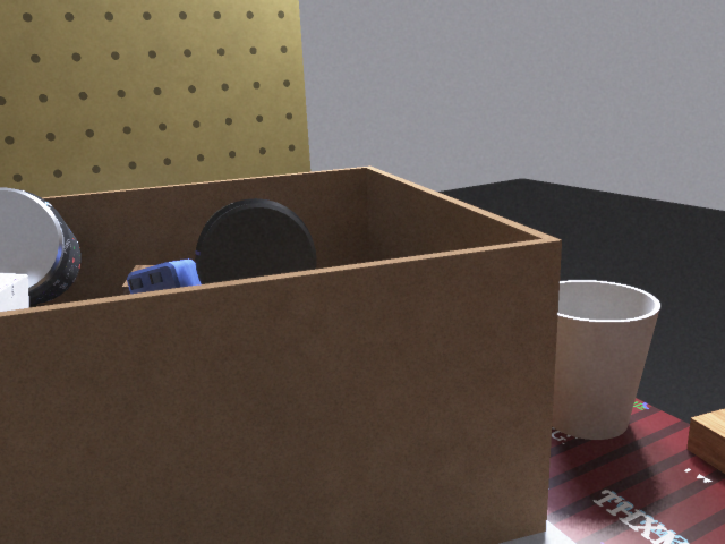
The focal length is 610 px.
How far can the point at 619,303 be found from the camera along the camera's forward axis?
0.462 m

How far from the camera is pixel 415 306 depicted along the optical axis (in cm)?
28.6

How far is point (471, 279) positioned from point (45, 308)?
0.605 feet

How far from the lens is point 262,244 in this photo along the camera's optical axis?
293 millimetres

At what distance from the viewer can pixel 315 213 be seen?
0.564m

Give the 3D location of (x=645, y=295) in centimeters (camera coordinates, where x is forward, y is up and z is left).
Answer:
(44.1, -1.6, -19.9)

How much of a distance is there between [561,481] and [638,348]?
0.328 ft

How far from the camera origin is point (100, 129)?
31.99 inches

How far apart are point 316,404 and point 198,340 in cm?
6.3

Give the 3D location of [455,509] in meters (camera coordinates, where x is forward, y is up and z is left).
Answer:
(0.327, -0.126, -0.049)

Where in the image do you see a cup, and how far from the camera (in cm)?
(599,356), 40.7 cm

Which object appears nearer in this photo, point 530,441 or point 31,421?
point 31,421

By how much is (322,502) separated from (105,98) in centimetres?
69.1

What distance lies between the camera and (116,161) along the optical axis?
0.832 meters

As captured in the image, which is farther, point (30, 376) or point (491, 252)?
point (491, 252)

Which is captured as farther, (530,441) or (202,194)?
(202,194)

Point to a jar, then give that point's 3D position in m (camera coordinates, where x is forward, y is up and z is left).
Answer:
(11, 240), at (0.367, 0.019, 0.213)

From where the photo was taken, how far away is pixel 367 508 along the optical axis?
0.310 meters

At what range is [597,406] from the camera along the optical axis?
0.424 meters
